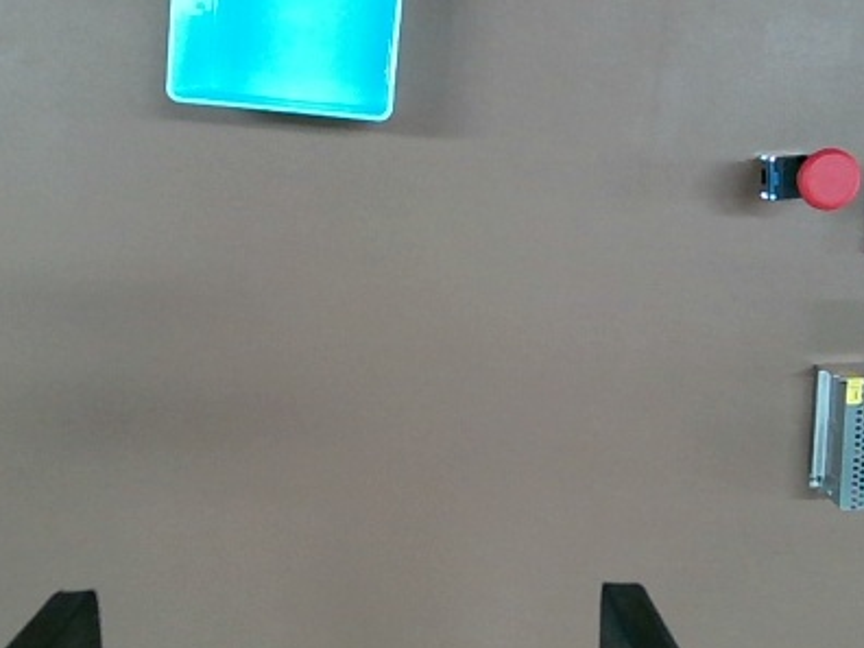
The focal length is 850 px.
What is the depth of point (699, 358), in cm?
62.3
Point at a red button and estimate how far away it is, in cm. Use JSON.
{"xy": [830, 177], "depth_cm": 52.5}
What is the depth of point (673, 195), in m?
0.603
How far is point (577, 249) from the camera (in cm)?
61.2
